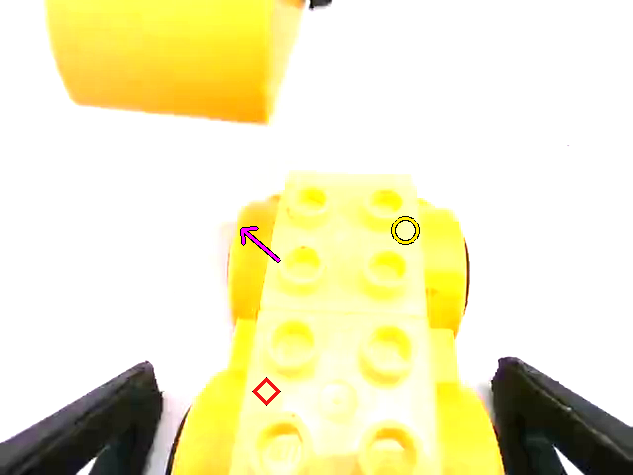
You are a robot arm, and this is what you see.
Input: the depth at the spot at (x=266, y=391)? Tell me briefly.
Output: I'd say 2.5 inches.
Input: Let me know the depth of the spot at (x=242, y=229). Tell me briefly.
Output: It's roughly 3.7 inches from the lens.
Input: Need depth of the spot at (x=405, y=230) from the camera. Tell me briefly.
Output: It's about 3.2 inches away.
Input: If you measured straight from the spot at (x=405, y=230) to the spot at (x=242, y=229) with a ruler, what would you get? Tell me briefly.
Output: They're about 1.5 inches apart.
